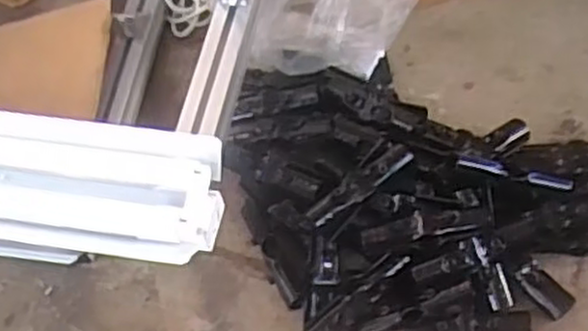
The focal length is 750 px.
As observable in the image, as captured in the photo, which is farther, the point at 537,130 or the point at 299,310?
the point at 537,130

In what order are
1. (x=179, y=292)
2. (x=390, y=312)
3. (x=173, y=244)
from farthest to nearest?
(x=179, y=292)
(x=390, y=312)
(x=173, y=244)

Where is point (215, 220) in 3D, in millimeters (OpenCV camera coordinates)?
(-71, 50, 681)

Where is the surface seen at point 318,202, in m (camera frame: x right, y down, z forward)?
(0.026, 0.039, 0.790)

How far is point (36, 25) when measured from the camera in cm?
100.1

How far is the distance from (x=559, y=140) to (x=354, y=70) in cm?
26.4

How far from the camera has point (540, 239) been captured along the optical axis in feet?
2.533

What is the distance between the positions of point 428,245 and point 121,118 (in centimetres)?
41.3

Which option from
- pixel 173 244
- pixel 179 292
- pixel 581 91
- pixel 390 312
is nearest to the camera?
pixel 173 244

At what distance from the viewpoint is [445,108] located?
938 mm

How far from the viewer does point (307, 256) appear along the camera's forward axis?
81.4 cm

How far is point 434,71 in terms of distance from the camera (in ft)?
3.190

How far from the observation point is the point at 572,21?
1.001 meters

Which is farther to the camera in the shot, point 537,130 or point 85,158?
point 537,130

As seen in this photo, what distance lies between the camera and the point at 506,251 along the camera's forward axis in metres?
0.760

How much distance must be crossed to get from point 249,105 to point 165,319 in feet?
0.915

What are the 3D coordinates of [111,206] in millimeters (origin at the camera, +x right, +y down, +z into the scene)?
(-161, 37, 670)

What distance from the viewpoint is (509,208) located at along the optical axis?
0.793 m

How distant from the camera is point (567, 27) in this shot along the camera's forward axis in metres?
0.996

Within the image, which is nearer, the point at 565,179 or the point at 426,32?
the point at 565,179

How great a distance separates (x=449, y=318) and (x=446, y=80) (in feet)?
1.133

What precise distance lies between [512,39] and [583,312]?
39.4cm

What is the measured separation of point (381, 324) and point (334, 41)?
33.9cm
